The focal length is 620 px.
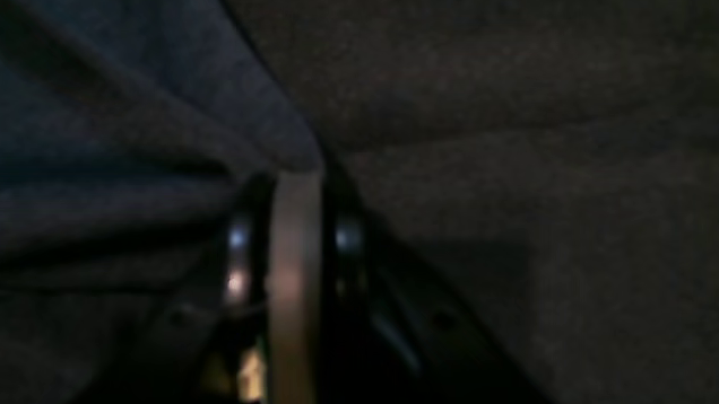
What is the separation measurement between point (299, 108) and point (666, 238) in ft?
0.32

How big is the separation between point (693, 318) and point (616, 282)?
0.02m

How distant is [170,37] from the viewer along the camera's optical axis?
0.14 metres

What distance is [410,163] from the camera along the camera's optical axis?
160 mm

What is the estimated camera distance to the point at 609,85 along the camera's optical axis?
15.9 centimetres

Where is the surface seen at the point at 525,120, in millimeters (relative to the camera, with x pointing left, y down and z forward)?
(-40, -19, 159)

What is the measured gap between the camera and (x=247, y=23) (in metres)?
0.15

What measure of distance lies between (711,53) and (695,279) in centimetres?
5.4

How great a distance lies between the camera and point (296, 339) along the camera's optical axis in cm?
9.0

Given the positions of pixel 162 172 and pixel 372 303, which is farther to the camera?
pixel 162 172

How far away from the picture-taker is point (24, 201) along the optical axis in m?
0.14

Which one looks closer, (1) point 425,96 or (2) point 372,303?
(2) point 372,303

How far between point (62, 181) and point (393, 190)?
8.1cm

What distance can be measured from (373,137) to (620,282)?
0.07 m

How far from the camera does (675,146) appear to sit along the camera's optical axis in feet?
0.52

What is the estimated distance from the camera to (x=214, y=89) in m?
0.14

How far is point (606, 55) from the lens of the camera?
15.9 cm

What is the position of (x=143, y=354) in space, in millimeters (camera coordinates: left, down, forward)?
(27, 19, 74)

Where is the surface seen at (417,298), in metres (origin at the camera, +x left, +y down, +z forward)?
(-0.008, 0.014, 0.086)

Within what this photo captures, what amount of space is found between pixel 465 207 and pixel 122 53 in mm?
91
